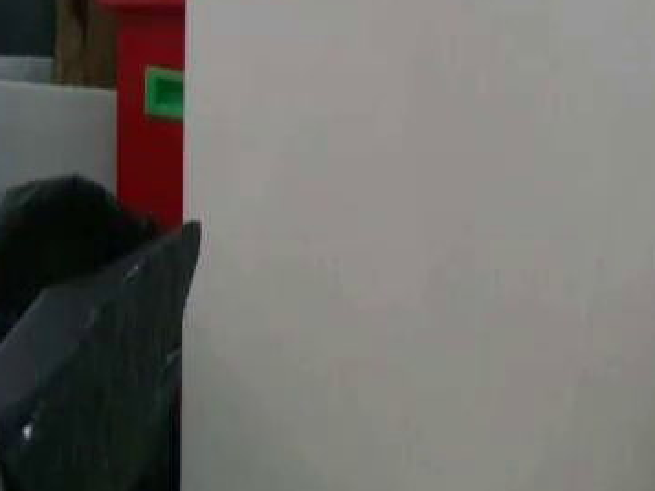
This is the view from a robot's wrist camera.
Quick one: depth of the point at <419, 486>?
Its depth is about 49.1 cm.
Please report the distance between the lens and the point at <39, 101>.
Roughly 75.4 cm.
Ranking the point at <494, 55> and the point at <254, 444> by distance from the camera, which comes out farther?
The point at <254, 444>.
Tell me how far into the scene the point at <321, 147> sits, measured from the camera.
It's 47.2 cm away.
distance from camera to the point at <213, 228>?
Looks like 51.1 cm.
